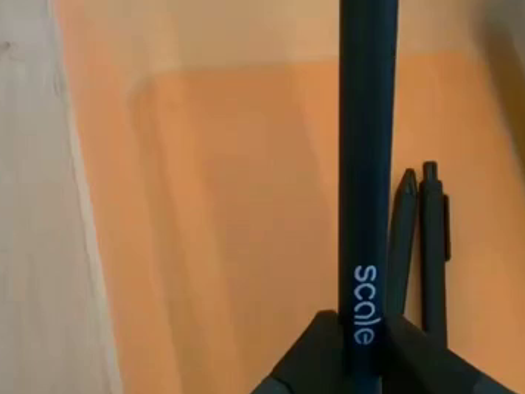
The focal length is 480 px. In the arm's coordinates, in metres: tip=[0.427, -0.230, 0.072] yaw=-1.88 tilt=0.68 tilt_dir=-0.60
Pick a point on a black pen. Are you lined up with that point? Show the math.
Black pen: pixel (366, 216)
Spot straight below the gripper: (365, 340)
Gap right in the image ≈ -0.006 m
Gap up in the image ≈ 0.020 m
Image right, in the arm's axes = (cos(yaw), sin(yaw)) = (cos(-1.88), sin(-1.88)) = (-0.304, -0.953)
Image up, in the arm's axes = (-sin(yaw), cos(yaw)) = (0.953, -0.304)
Move = gap right · image right + gap up · image up = -0.006 · (-0.304, -0.953) + 0.020 · (0.953, -0.304) = (0.021, 0.000) m
Goal = tip + move = (0.427, -0.230) + (0.021, 0.000) = (0.448, -0.230) m
Distance to move = √(0.021² + 0.000²) = 0.021 m
Lined up (within 0.02 m)? 0.021 ≥ 0.02, so no
